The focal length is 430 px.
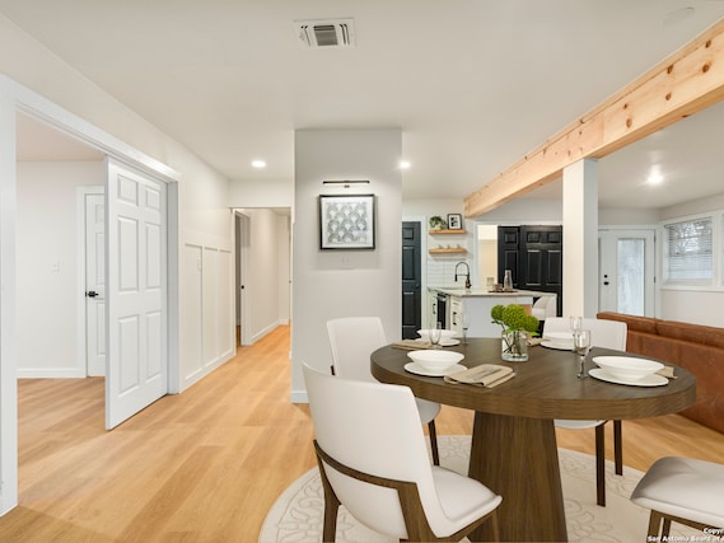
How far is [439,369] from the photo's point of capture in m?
1.67

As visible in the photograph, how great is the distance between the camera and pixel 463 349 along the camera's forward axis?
2.20 meters

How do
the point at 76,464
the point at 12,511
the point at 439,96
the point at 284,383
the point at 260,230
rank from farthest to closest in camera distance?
the point at 260,230 > the point at 284,383 > the point at 439,96 > the point at 76,464 > the point at 12,511

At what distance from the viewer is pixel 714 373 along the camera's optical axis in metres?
3.09

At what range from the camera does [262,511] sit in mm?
2110

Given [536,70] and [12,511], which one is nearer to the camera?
[12,511]

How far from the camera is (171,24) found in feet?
7.15

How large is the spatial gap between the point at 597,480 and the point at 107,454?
288 centimetres

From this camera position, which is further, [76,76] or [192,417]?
[192,417]

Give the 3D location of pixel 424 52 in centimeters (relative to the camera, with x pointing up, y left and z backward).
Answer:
(127, -36, -251)

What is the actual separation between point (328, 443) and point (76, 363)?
4.71m

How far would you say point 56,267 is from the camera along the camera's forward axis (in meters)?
4.76

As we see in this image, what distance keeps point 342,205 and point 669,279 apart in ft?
23.8

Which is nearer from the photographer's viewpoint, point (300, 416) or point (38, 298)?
point (300, 416)

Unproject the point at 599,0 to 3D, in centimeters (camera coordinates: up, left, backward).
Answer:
(126, -111, -205)

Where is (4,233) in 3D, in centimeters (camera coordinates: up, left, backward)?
(19, 179, -211)

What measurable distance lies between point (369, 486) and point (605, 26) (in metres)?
2.47

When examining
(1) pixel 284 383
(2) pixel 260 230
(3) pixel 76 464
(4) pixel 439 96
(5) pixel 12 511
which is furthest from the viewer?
(2) pixel 260 230

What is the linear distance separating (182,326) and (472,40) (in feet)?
11.5

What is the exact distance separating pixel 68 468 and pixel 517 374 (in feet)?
8.71

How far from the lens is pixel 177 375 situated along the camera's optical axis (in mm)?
4126

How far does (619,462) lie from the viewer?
7.95 ft

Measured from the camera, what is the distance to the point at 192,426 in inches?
129
